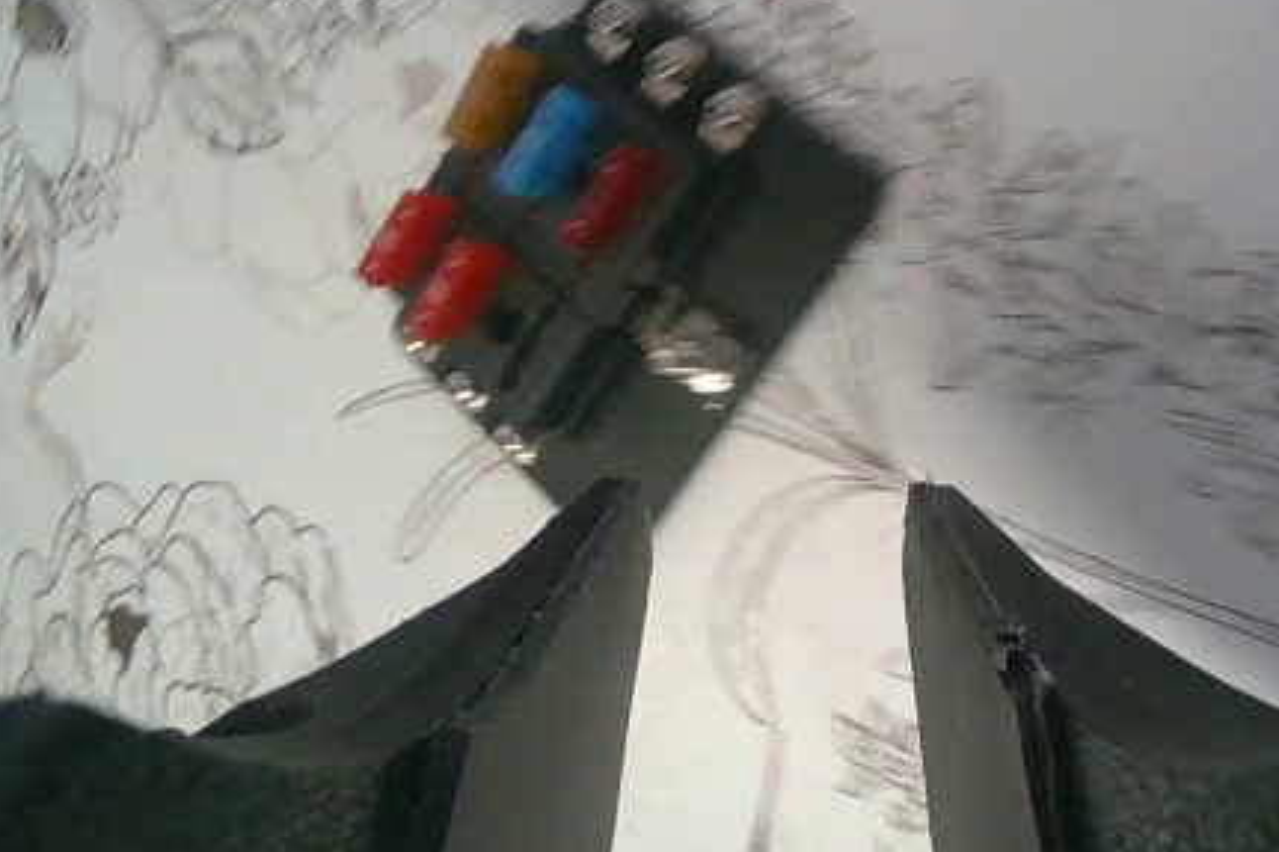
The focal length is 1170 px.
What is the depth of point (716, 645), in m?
0.21
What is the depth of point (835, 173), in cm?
19.8
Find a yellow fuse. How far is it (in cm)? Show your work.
Pixel: (497, 96)
Edges: (471, 148), (520, 49)
Span in the image = √((520 - 471)² + (148 - 49)²) = 110 px
True span ≈ 1.9 cm
Distance from the camera = focal length · true span / span in the image = 1170 · 1.9 / 110 = 20.2 cm
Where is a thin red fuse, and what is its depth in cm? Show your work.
Pixel: (621, 182)
Edges: (577, 251), (643, 146)
Span in the image = √((643 - 577)² + (251 - 146)²) = 124 px
True span ≈ 2.0 cm
Distance from the camera = focal length · true span / span in the image = 1170 · 2.0 / 124 = 18.9 cm
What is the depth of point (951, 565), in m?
0.11
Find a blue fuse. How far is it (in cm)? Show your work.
Pixel: (550, 146)
Edges: (517, 195), (582, 96)
Span in the image = √((582 - 517)² + (195 - 96)²) = 118 px
True span ≈ 2.0 cm
Distance from the camera = focal length · true span / span in the image = 1170 · 2.0 / 118 = 19.8 cm
